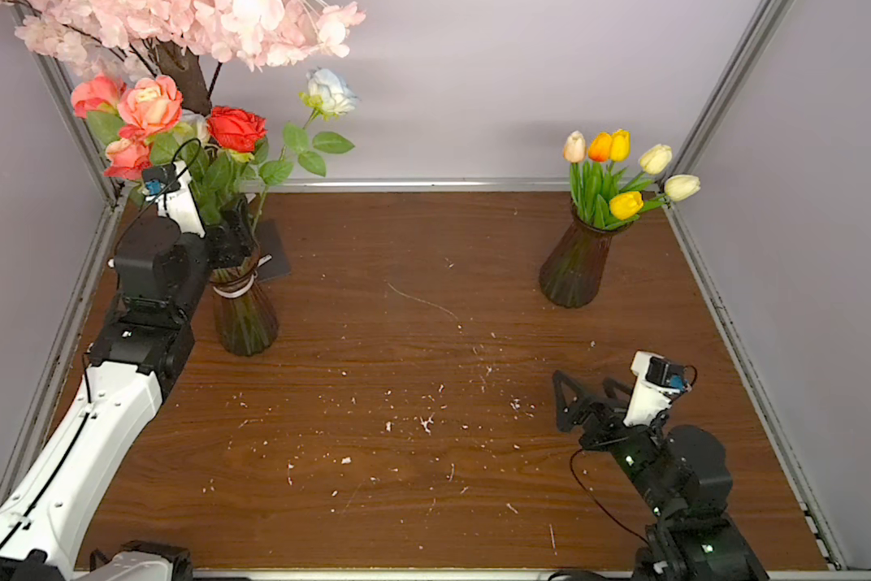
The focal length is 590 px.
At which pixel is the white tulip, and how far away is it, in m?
(679, 185), 0.831 m
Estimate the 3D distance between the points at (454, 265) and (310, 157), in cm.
40.5
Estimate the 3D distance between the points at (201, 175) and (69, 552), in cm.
44.8
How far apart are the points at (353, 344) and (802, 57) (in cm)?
83.2
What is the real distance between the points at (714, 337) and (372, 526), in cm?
66.1
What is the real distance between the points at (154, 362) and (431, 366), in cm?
53.5
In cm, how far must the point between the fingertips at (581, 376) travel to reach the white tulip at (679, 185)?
30.3
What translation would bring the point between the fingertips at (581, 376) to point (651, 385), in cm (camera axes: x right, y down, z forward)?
4.2, -1.5, -10.9
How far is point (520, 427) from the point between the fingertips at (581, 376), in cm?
14.5
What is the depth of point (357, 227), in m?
1.167
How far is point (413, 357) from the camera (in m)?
0.985
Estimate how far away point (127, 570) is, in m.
0.589
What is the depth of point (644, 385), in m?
0.714
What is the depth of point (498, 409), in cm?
92.4
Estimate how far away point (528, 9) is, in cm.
138.3
